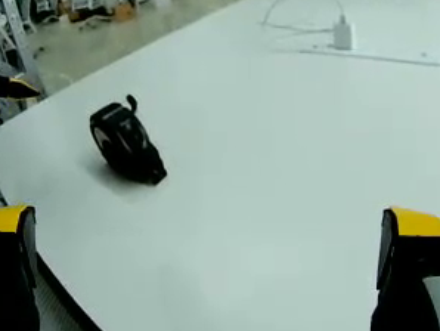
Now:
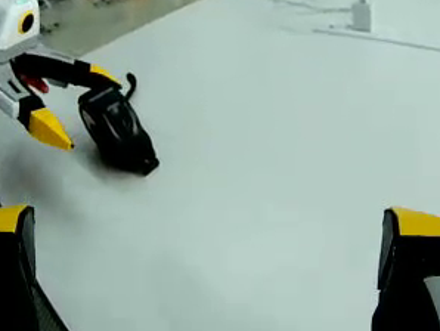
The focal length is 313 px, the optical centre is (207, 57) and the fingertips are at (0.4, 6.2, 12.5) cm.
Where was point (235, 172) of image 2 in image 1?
[236, 179]
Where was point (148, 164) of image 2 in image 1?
[157, 175]
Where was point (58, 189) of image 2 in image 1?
[70, 200]
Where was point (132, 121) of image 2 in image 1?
[142, 136]
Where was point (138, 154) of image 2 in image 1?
[147, 166]
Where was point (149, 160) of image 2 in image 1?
[158, 171]
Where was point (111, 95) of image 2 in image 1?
[121, 113]
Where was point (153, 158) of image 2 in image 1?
[161, 169]
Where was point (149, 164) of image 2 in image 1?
[158, 175]
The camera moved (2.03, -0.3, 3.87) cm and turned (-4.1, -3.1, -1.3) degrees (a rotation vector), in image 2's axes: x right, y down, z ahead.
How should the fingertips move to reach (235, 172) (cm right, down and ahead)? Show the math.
Match in image 1: (236, 179)
Lens distortion: too large to triangulate
Depth ≈ 29.4 cm
Right of the camera ≈ 2.8 cm
Down from the camera ≈ 11.4 cm
Offset = (right, down, depth) - fingertips = (2.8, 11.4, 29.4) - (0.4, 6.2, 12.5) = (2.4, 5.2, 16.9) cm
If I closed now, would that point be between the fingertips? no
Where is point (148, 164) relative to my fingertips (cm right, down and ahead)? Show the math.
Match in image 1: (157, 175)
Lens distortion: small
Corrected for the turn = (157, 175) rotated by (4.1, 3.1, 1.3) degrees = (173, 148)
Shift in x = 173 - 148 = 25 px
Pixels from centre = 173 - 207 = -34 px
Depth = (focal length * move right - pixels from centre * move ahead) / shift = (313 * 2.03 - (-34) * 3.87) / 25 = (635.39 - (-131.58)) / 25 = 766.97 / 25 = 30.7 cm
Right of the camera ≈ -6.1 cm
Down from the camera ≈ 11.1 cm
Offset = (right, down, depth) - fingertips = (-6.1, 11.1, 30.7) - (0.4, 6.2, 12.5) = (-6.5, 4.9, 18.2) cm
If I closed now, would that point be between the fingertips? no
